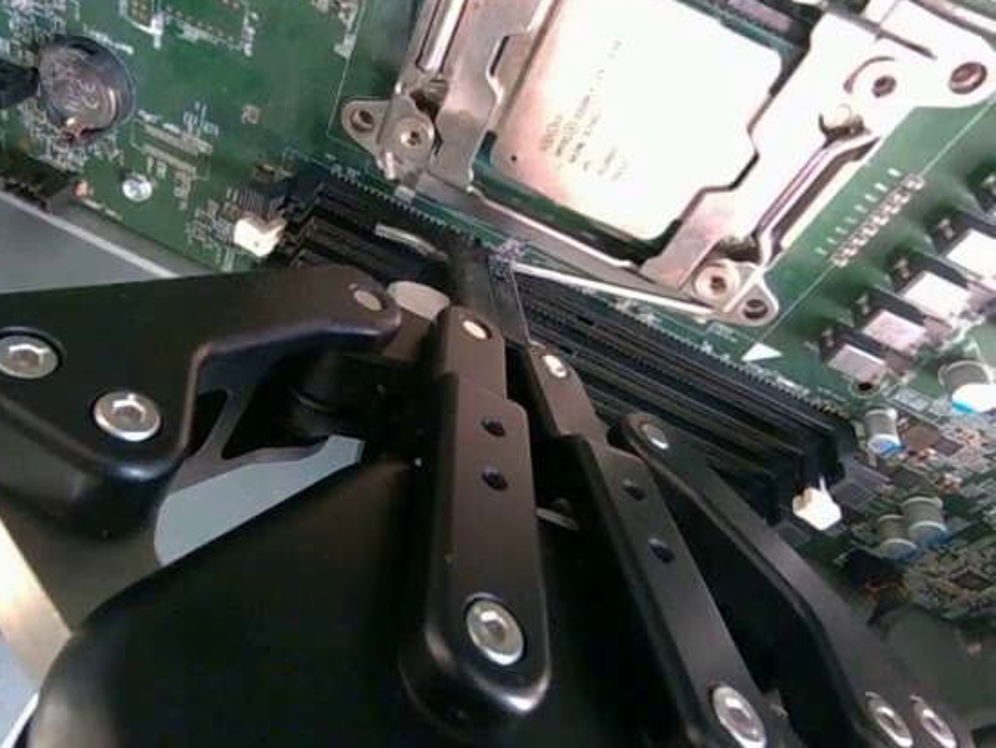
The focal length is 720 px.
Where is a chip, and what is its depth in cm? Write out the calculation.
Location: (661, 98)
Edge pixels: (532, 62), (747, 162)
Apparent span = √((747 - 532)² + (162 - 62)²) = 237 px
Real span ≈ 4.3 cm
Distance = focal length · real span / apparent span = 720 · 4.3 / 237 = 13.1 cm
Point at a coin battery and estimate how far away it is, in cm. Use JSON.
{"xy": [80, 82], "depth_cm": 16.6}
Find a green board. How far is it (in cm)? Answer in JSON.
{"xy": [200, 0], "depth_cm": 15.1}
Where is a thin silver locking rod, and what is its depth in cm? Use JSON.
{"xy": [605, 285], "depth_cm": 15.8}
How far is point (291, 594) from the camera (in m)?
0.066
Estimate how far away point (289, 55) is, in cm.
15.2
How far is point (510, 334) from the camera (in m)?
0.134
